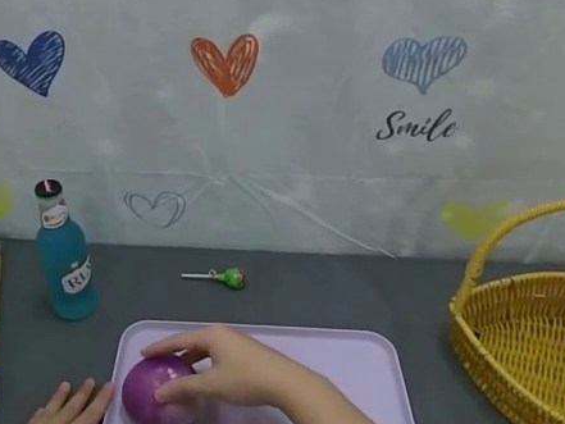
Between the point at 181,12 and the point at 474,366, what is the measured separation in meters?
0.498

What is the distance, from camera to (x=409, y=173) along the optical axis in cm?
74.3

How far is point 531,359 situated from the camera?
28.27 inches

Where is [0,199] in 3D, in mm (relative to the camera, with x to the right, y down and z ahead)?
(-374, -15, 764)

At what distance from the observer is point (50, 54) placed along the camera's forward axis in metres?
0.605

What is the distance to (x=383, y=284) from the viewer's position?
80.4cm

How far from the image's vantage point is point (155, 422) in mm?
602

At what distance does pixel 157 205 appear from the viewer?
2.539 feet

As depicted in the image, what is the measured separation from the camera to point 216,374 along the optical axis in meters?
0.555

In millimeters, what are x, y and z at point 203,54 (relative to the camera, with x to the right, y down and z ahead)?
(-81, -181, 613)

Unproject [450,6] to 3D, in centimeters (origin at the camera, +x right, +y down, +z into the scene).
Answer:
(15.9, -22.0, 59.7)

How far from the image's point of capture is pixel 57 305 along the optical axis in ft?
2.289

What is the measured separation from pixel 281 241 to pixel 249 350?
29.1cm

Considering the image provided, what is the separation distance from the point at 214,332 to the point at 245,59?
30.6 cm

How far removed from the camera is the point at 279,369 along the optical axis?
54.3 centimetres
